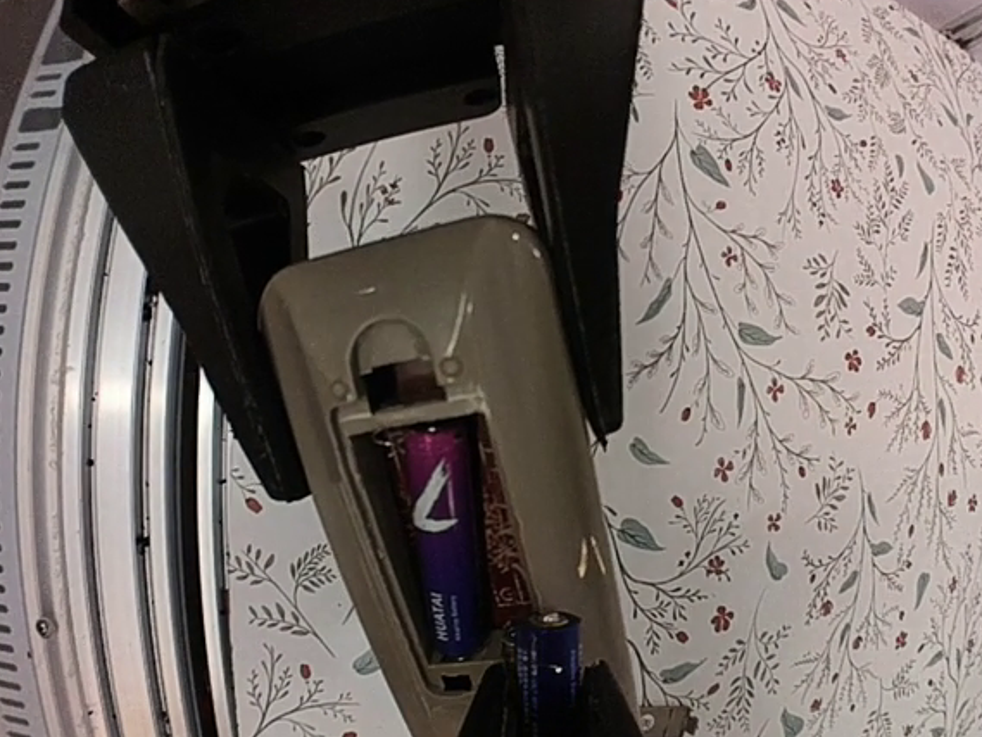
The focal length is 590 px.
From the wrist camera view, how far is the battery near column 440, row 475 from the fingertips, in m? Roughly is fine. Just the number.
0.04

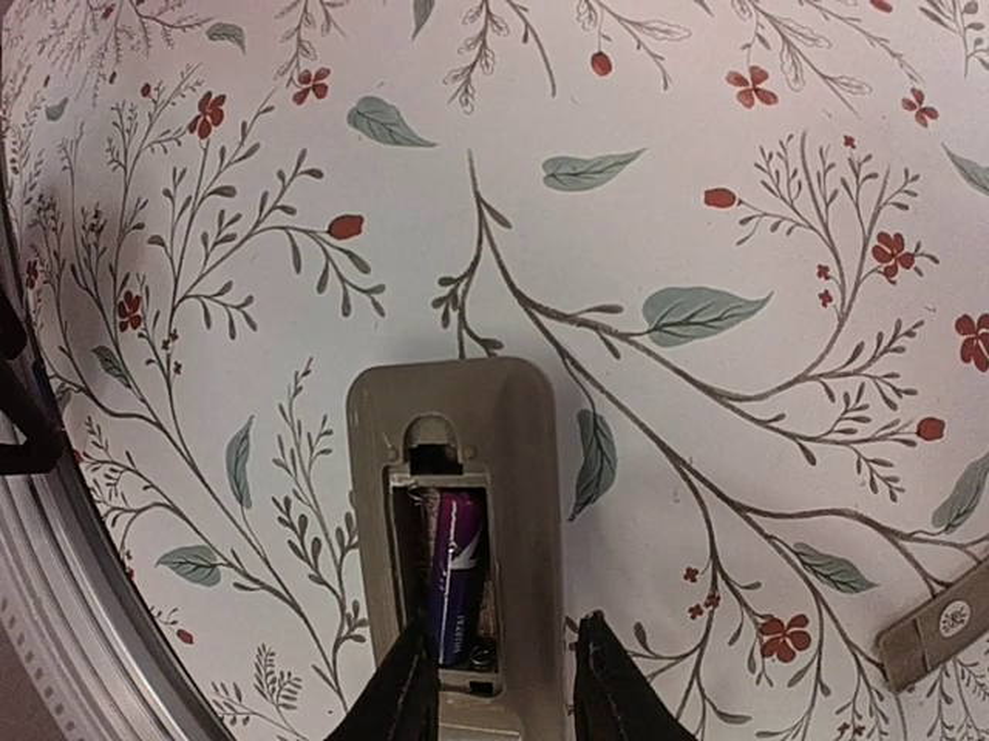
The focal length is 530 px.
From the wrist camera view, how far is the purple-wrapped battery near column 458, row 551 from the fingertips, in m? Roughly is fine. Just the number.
0.02

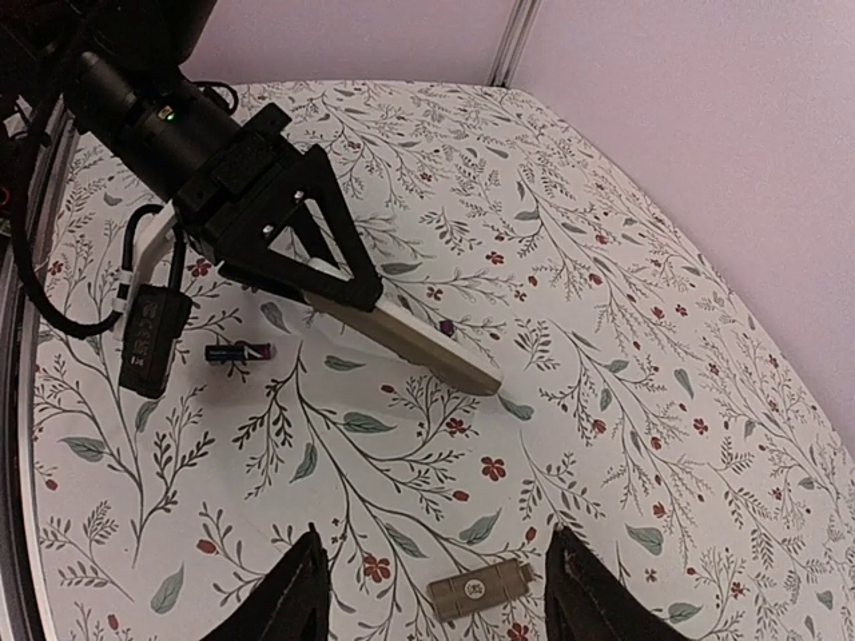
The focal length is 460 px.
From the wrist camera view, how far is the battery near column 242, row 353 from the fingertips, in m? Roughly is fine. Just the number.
0.22

